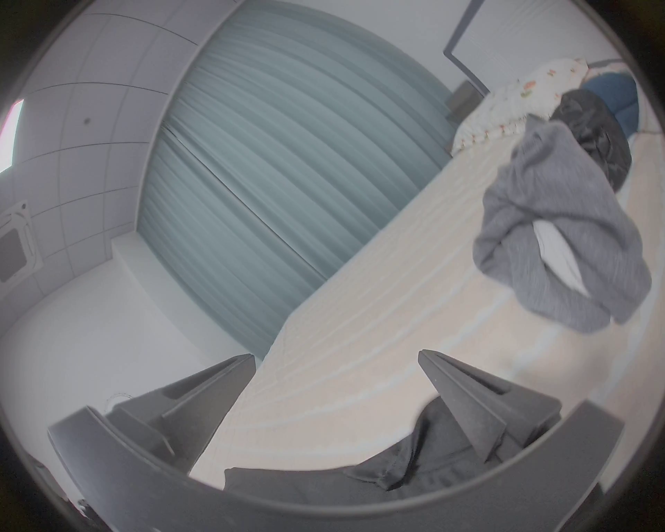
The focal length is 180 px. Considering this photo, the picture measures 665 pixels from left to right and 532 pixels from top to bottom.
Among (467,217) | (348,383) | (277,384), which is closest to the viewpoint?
(348,383)

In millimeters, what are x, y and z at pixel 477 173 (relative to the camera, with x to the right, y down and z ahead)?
(432, -274, 402)

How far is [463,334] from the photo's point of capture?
0.573 ft

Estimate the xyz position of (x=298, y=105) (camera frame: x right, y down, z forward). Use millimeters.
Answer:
(-239, -1147, 1001)

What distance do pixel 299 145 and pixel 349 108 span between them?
431 mm

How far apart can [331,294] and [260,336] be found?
64.12 inches

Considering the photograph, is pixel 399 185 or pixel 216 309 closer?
pixel 399 185

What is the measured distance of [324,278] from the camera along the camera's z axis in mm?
1501

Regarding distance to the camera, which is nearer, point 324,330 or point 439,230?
point 439,230

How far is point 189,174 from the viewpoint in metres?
1.346

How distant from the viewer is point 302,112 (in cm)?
101.9

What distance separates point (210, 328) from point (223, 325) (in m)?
0.182

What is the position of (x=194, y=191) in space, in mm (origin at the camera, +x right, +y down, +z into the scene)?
(-1349, -737, 1407)

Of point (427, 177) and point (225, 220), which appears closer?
point (427, 177)

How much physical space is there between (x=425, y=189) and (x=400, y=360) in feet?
2.752

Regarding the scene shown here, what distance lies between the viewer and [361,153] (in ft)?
3.543

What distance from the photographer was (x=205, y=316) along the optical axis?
2.022 m

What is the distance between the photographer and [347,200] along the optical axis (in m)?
1.225

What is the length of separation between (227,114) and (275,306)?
1.828 metres

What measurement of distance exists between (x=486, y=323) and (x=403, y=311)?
0.156 metres

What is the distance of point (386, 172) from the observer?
3.611 ft

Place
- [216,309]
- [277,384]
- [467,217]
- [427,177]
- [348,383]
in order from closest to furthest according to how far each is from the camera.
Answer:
1. [348,383]
2. [467,217]
3. [277,384]
4. [427,177]
5. [216,309]

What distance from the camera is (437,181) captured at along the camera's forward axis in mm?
700
